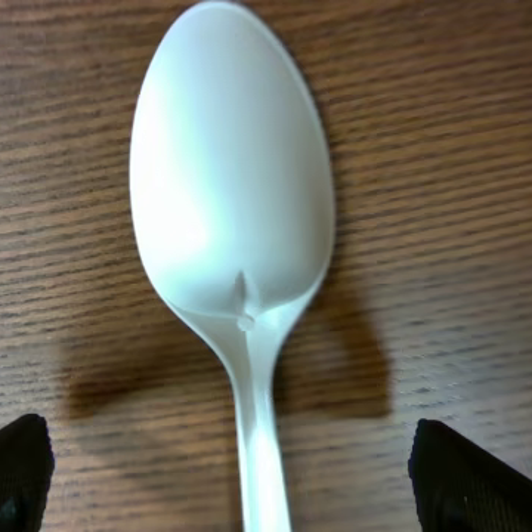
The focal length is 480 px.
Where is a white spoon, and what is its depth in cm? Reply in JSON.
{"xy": [229, 157], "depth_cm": 8.2}
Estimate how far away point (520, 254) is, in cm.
9.7
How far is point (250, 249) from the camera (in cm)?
8.6
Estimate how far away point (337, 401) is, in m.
0.105
